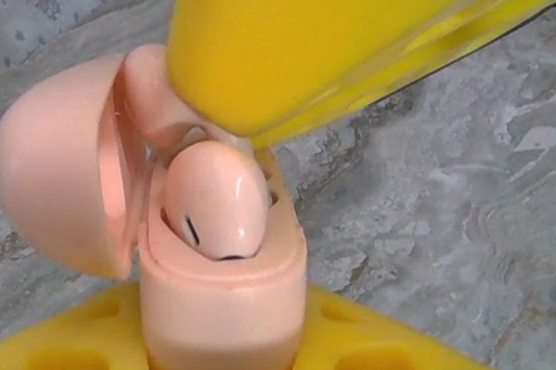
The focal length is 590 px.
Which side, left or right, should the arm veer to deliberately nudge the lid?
Left.
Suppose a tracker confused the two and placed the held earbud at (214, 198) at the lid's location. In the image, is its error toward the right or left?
Left.
